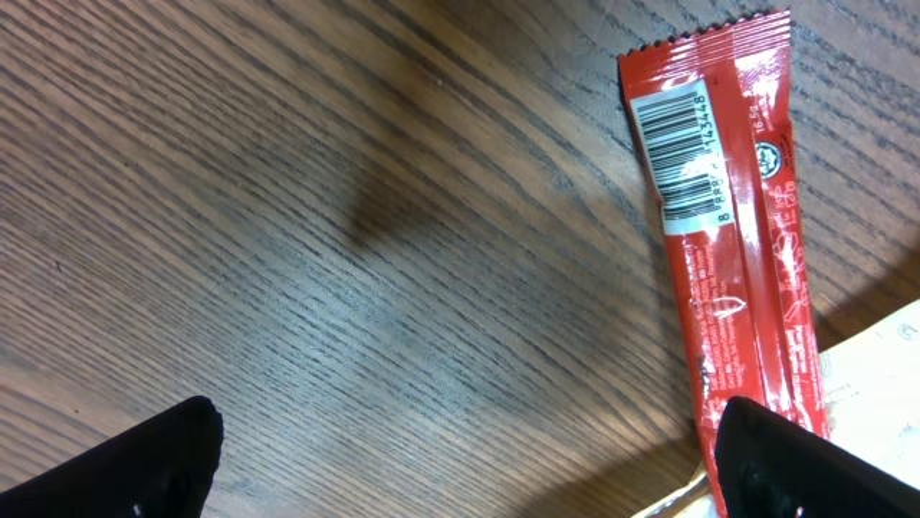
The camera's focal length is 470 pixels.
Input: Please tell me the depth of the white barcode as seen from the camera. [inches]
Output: Roughly 4.1 in.
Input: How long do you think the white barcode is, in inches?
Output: Roughly 1.3 in.
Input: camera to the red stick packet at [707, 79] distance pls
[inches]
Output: Roughly 4.0 in.
